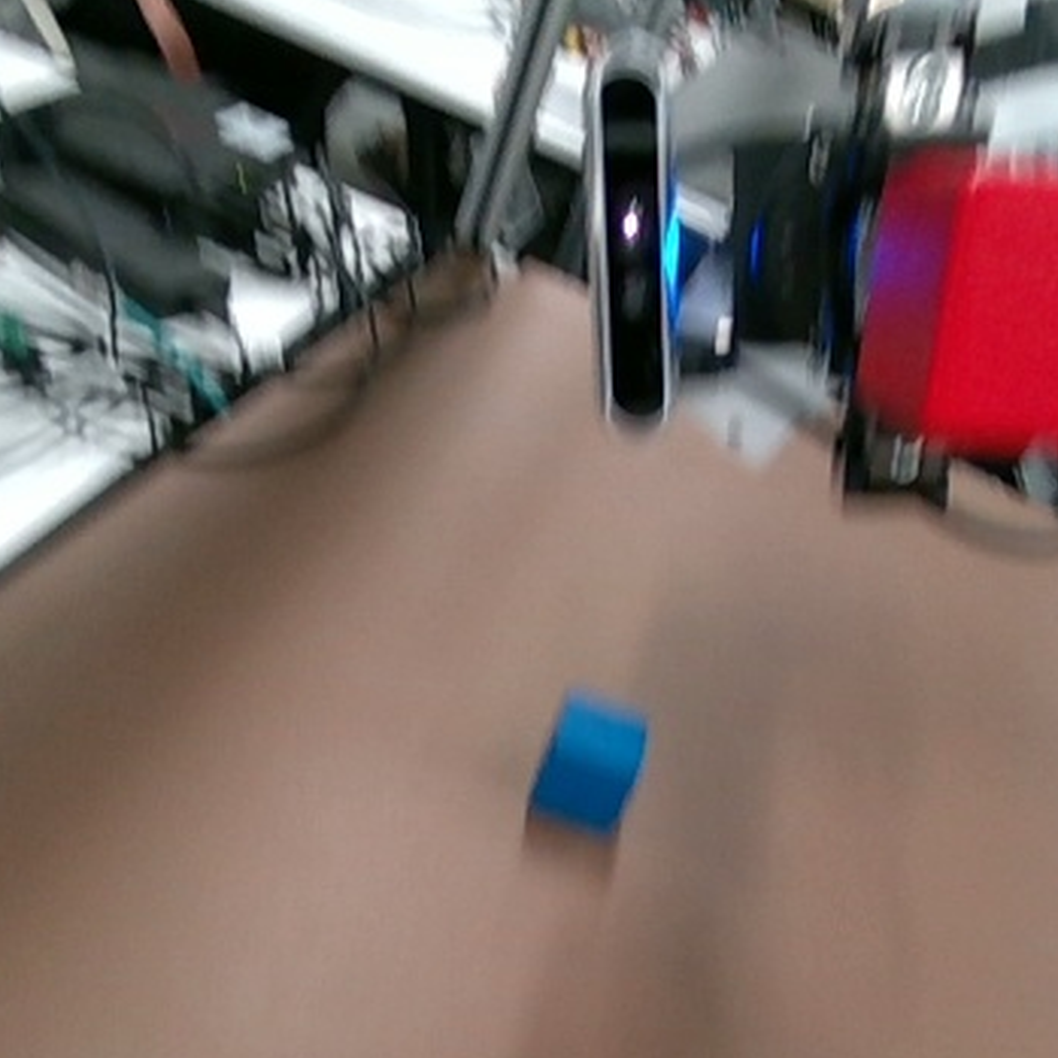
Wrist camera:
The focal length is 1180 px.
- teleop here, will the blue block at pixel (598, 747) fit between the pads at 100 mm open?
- yes
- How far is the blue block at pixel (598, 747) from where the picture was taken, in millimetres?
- roughly 625 mm
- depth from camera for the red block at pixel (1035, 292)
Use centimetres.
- roughly 22.9 cm
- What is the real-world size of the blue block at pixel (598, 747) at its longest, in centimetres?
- roughly 7.0 cm
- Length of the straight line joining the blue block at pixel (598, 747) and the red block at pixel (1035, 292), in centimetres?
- roughly 41.8 cm
